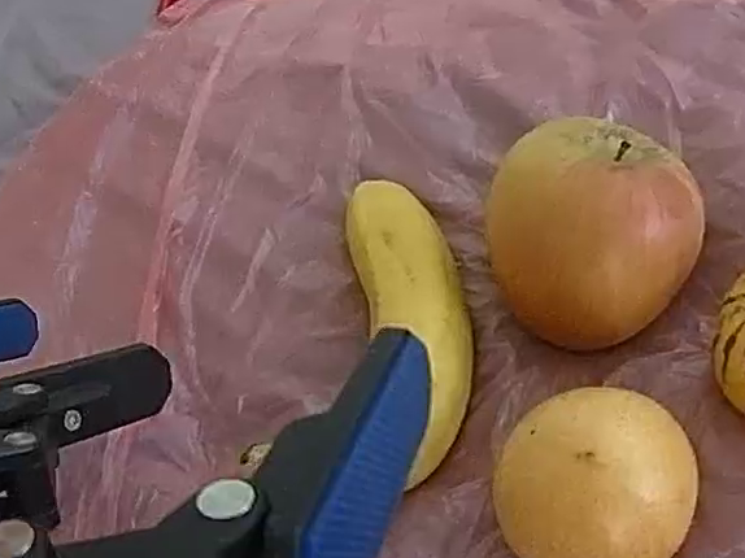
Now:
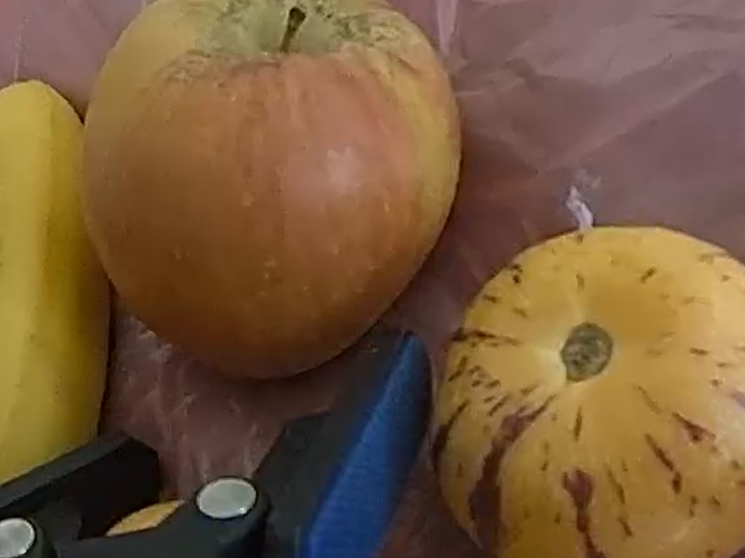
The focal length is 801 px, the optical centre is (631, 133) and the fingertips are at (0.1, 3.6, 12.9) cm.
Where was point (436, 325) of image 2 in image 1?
[682, 319]
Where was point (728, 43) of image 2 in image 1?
out of view
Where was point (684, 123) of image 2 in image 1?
out of view
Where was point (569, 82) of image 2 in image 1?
out of view
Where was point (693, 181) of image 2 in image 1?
out of view
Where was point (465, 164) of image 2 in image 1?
[705, 232]
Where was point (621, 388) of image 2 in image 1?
out of view
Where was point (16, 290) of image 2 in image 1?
[428, 293]
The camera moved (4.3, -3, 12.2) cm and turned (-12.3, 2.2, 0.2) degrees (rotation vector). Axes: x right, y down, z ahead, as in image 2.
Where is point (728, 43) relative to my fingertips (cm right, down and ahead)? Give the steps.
Same point in image 1: out of view, so can't triangulate
Depth by eye ≈ 14.6 cm
Right of the camera = (x - centre x) · depth / focal length = (728 - 631) · 14.6 / 801 = 1.8 cm
Down from the camera = (y - centre y) · depth / focal length = (43 - 133) · 14.6 / 801 = -1.6 cm
Offset = (right, down, depth) - fingertips = (1.8, -1.6, 14.6) - (0.1, 3.6, 12.9) = (1.7, -5.2, 1.7) cm
Would closing now pinch that exact spot? no
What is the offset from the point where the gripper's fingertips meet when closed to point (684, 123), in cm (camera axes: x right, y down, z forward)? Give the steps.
Same point in image 1: out of view, so can't triangulate
Depth by eye ≈ 13.8 cm
Right of the camera = (x - centre x) · depth / focal length = (684 - 631) · 13.8 / 801 = 0.9 cm
Down from the camera = (y - centre y) · depth / focal length = (123 - 133) · 13.8 / 801 = -0.2 cm
Offset = (right, down, depth) - fingertips = (0.9, -0.2, 13.8) - (0.1, 3.6, 12.9) = (0.8, -3.8, 0.9) cm
Would closing now pinch that exact spot? no
